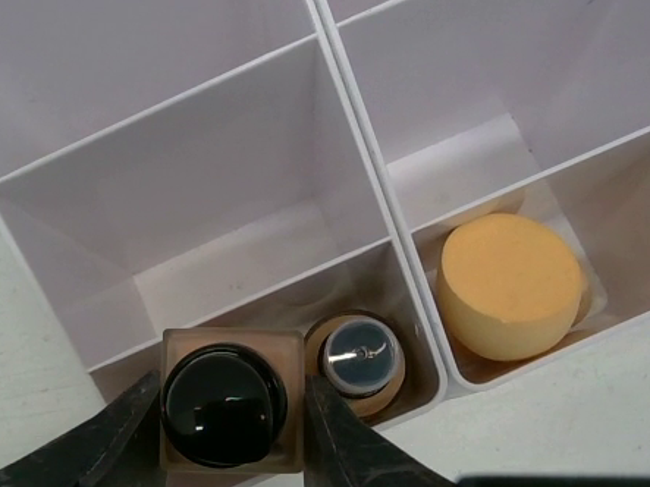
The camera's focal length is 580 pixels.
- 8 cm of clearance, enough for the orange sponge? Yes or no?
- yes
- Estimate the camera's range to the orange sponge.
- 16.2 cm
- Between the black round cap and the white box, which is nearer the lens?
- the black round cap
